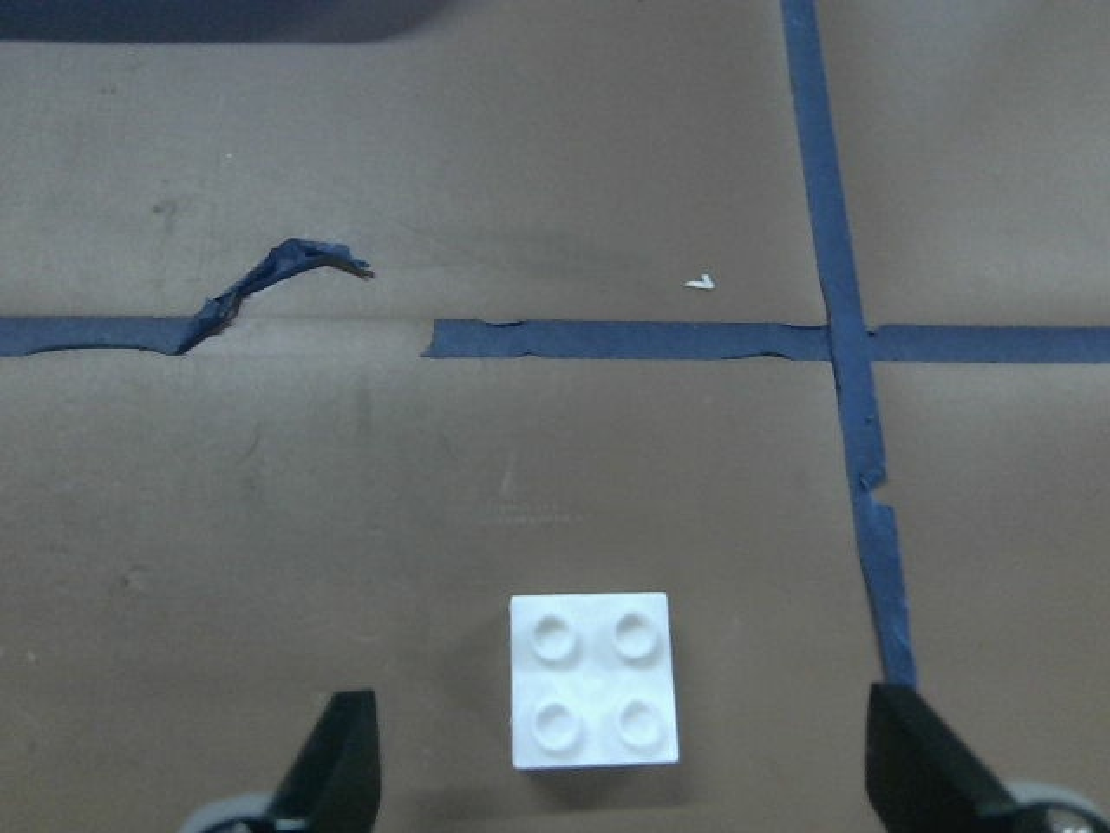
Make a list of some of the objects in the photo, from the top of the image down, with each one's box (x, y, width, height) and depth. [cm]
1. blue tape: [780, 0, 136, 685], 20.4 cm
2. blue tape: [0, 239, 373, 118], 20.1 cm
3. blue tape: [423, 319, 406, 42], 19.7 cm
4. blue tape: [871, 325, 239, 39], 20.4 cm
5. white toy block: [510, 592, 168, 177], 15.7 cm

